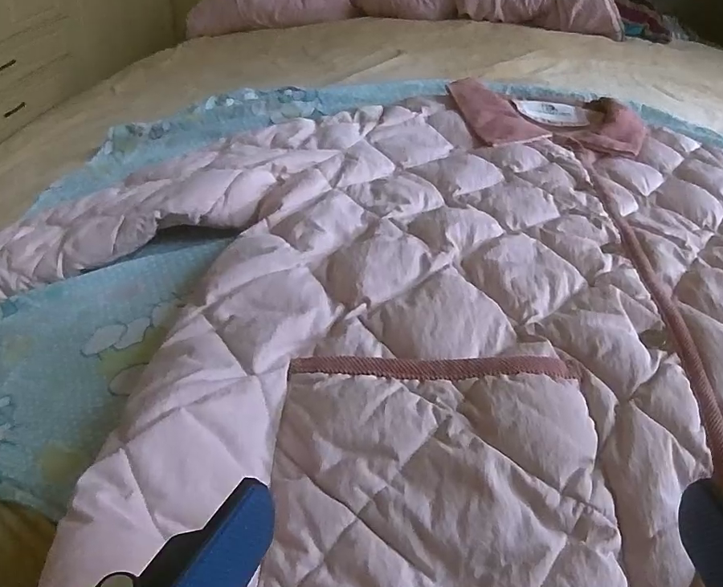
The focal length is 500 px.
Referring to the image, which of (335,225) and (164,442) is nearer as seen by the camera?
(164,442)

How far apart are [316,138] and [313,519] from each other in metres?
0.382

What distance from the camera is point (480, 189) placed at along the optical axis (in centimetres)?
39.9

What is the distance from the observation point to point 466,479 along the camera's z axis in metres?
0.185

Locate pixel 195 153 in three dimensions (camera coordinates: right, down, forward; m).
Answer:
(-0.177, -0.146, 0.485)

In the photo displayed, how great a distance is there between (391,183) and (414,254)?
4.65 inches

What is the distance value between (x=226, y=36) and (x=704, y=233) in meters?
1.449

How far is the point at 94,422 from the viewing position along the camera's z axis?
26.1cm

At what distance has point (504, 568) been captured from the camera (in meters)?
0.157

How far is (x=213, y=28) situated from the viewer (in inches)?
54.46

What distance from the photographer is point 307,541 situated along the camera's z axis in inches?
6.83

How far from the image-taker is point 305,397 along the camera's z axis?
226 millimetres

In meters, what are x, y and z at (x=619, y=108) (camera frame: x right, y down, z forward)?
(0.292, -0.230, 0.503)

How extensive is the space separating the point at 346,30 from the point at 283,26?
279 millimetres

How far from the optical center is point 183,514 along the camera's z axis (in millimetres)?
165

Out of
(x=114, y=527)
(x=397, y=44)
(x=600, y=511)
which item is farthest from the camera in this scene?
(x=397, y=44)

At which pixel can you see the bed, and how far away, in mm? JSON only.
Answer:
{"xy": [329, 55], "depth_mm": 988}

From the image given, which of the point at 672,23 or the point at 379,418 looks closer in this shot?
the point at 379,418

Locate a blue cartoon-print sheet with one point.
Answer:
(16, 385)
